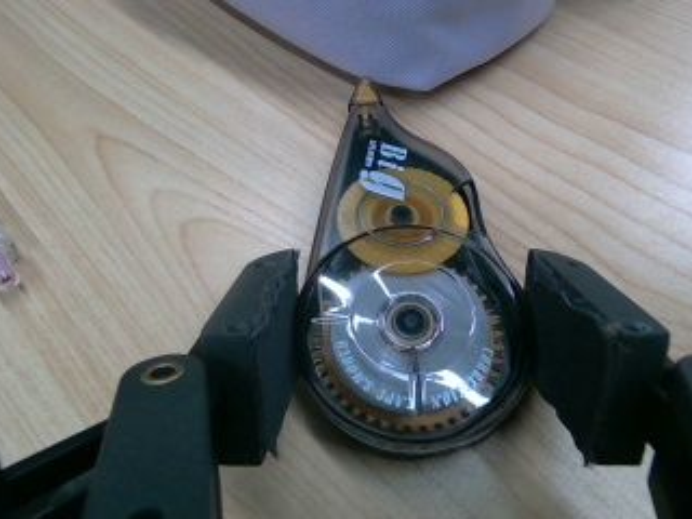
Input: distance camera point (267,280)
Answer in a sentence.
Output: The depth of point (267,280) is 0.083 m.
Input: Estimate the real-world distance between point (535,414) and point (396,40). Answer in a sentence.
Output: The distance of point (535,414) from point (396,40) is about 0.102 m.
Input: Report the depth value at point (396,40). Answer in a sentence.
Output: The camera sees point (396,40) at a depth of 0.129 m.
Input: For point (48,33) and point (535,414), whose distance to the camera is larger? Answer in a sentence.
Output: Between point (48,33) and point (535,414), the greater distance from the camera belongs to point (48,33).
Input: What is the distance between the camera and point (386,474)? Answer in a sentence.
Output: From the viewpoint of this photo, point (386,474) is 0.094 m away.
